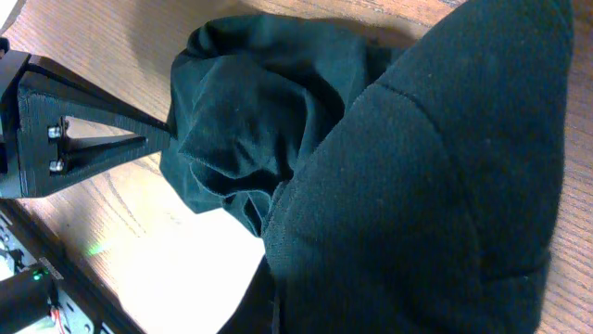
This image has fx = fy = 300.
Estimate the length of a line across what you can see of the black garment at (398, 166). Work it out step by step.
Actual span ≈ 22.4 cm
Edge pixels: (161, 166), (562, 166)
Span in pixels = 562 − 161 = 401 px
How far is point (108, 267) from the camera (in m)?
0.348
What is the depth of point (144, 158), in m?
0.277
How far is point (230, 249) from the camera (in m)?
0.250
